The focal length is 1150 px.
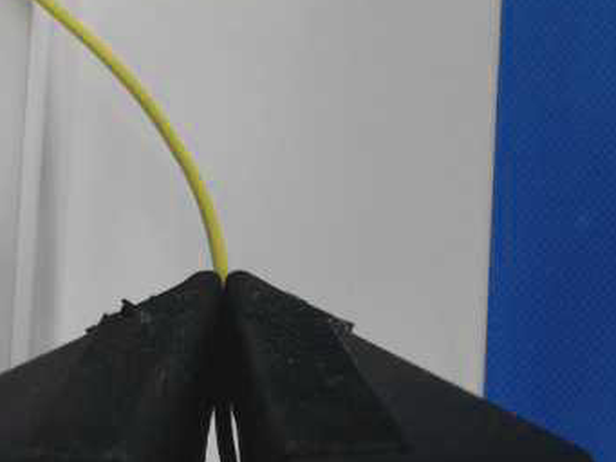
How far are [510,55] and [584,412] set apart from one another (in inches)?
2.76

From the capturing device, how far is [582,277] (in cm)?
22.6

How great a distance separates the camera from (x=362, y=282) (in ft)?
0.718

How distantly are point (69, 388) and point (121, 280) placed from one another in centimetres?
12.3

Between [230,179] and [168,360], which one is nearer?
[168,360]

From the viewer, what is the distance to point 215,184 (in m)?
0.216

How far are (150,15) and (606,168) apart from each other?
92mm

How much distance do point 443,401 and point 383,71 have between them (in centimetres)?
13.2

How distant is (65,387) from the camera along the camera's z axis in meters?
0.094

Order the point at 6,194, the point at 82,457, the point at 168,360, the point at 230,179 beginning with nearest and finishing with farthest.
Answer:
the point at 82,457
the point at 168,360
the point at 6,194
the point at 230,179

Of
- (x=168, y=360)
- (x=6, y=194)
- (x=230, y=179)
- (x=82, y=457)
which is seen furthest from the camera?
(x=230, y=179)

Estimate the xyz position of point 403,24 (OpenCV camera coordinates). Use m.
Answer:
(0.018, -0.039, 0.220)

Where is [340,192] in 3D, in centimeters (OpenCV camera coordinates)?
(0.6, -0.7, 21.8)

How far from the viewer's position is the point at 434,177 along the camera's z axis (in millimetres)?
220

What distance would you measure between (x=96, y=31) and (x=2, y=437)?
0.482 feet

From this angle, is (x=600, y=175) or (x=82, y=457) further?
(x=600, y=175)

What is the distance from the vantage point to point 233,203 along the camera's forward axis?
0.217 metres

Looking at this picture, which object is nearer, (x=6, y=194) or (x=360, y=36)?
(x=6, y=194)

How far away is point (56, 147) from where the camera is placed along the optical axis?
0.684ft

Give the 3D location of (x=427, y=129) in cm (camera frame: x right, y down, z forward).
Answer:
(2.2, -1.9, 22.0)

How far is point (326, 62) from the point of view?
21.8 cm

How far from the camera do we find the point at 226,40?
8.52 inches

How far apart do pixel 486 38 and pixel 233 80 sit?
0.159ft
